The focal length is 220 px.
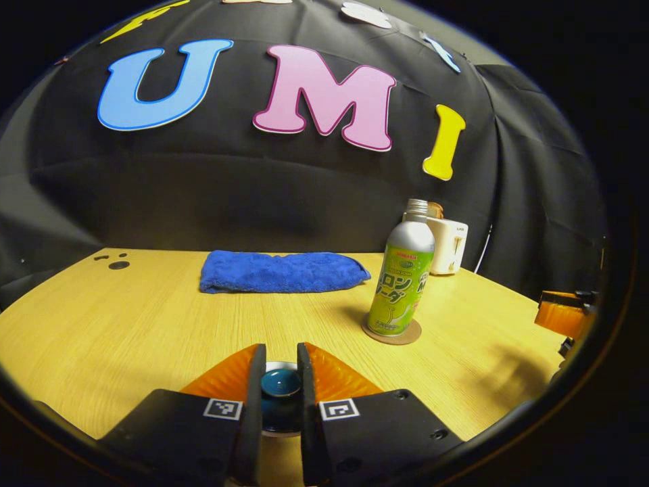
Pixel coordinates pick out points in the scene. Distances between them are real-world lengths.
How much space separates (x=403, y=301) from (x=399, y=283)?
29 mm

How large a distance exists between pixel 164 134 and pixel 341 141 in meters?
0.432

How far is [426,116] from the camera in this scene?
1.773 feet

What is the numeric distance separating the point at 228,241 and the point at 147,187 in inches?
10.54

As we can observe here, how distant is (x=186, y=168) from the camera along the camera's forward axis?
38.5 cm

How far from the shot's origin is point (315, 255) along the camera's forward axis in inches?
22.12

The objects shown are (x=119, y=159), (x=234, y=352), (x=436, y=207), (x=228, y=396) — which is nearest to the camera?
(x=228, y=396)

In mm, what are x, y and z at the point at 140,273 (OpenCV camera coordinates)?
(-384, 74, 326)

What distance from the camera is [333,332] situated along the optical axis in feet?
0.891

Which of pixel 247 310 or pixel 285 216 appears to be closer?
pixel 247 310

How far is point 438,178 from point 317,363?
768 millimetres

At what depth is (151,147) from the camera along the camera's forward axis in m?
0.320

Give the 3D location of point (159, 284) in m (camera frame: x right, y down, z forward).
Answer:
(-0.305, 0.089, 0.308)

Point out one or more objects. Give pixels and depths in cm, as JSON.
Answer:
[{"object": "wooden table", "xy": [134, 318], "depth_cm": 19.1}, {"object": "blue towel", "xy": [282, 272], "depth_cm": 41.6}, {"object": "round brown coaster", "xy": [406, 337], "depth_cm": 26.5}, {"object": "white toaster", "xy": [449, 243], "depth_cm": 51.6}, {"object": "teal teacup lid", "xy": [281, 383], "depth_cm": 9.0}]

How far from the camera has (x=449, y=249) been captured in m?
0.520

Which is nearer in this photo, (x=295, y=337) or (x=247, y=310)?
(x=295, y=337)

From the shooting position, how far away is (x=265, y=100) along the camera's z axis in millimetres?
380

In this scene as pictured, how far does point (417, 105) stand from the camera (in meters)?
0.514
